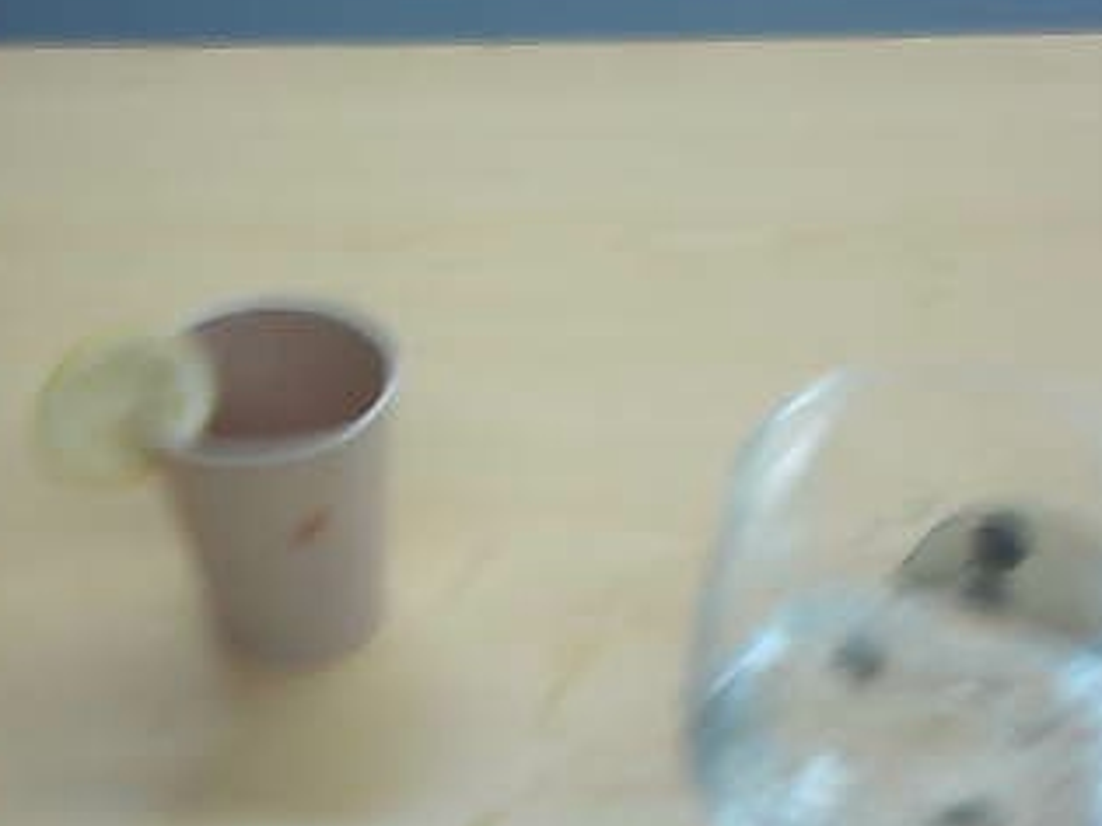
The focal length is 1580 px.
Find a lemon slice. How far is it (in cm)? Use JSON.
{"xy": [124, 397], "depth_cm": 42.0}
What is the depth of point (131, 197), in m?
0.693
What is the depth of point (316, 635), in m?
0.467
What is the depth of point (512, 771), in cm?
44.3
